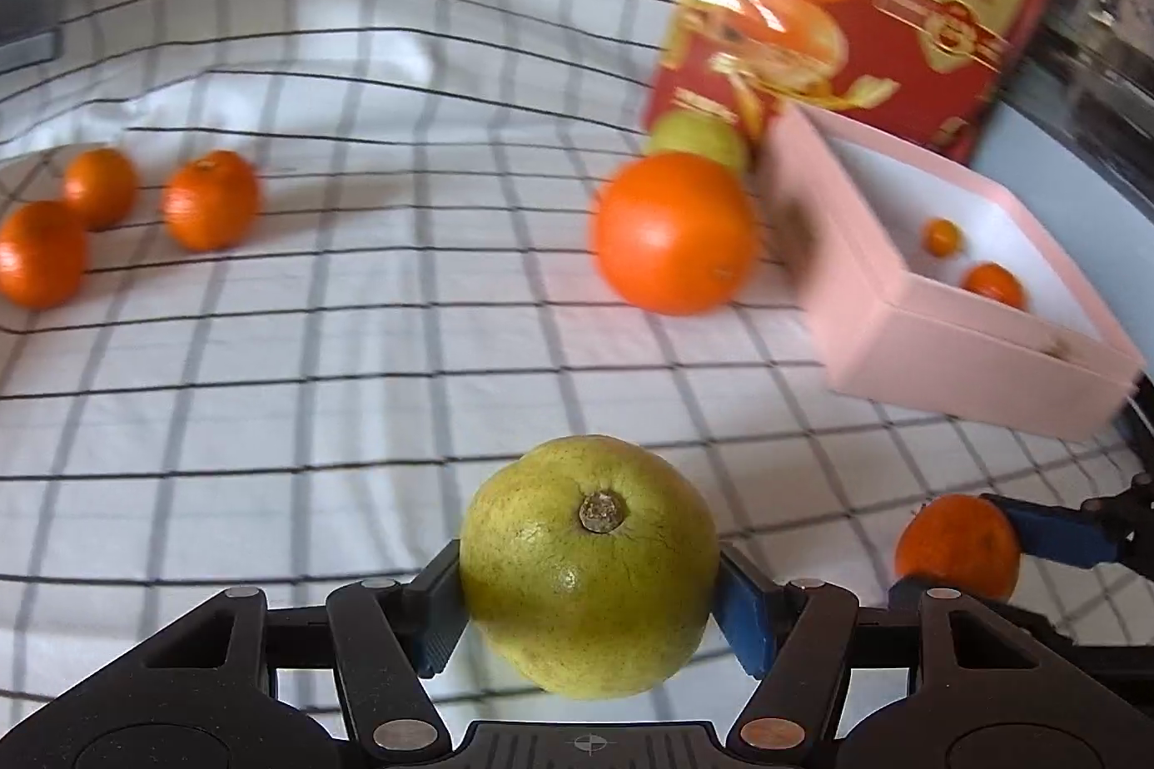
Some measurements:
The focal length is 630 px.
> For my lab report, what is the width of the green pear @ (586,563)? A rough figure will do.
51 mm
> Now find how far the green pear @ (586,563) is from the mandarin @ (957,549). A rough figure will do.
113 mm
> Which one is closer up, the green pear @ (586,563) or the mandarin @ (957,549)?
the green pear
